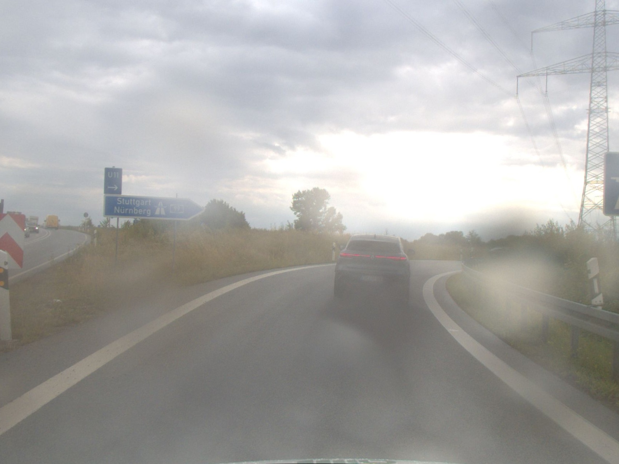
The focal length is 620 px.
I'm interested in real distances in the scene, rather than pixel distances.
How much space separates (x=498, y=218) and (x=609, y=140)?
71.1 inches

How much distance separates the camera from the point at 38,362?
7.31 metres

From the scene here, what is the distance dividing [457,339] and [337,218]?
4.73m

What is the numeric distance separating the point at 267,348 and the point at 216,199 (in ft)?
49.9

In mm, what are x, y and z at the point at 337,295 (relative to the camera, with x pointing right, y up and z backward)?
(599, -1314, -13613)

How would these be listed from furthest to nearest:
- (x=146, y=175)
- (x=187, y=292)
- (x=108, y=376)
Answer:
(x=146, y=175)
(x=187, y=292)
(x=108, y=376)

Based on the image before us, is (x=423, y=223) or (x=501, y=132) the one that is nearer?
(x=501, y=132)

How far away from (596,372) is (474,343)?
176 centimetres

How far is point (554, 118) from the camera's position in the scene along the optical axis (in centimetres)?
862

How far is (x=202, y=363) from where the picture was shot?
6.91 meters

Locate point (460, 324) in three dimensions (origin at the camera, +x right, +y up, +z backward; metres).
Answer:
(2.76, -1.62, -11.40)

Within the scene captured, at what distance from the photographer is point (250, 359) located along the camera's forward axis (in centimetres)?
731

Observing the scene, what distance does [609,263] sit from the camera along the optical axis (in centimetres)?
871

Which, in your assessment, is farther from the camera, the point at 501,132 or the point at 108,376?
the point at 501,132

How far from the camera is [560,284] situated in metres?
8.12

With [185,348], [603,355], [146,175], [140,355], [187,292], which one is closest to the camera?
[140,355]

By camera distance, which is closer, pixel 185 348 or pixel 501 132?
pixel 185 348

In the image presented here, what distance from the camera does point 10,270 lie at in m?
8.72

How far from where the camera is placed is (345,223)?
1367cm

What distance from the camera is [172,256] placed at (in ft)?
86.4

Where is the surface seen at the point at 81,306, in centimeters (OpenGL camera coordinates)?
(-410, -128, -1127)

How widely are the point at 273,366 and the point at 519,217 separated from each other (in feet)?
13.7

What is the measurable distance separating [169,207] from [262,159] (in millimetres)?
3714
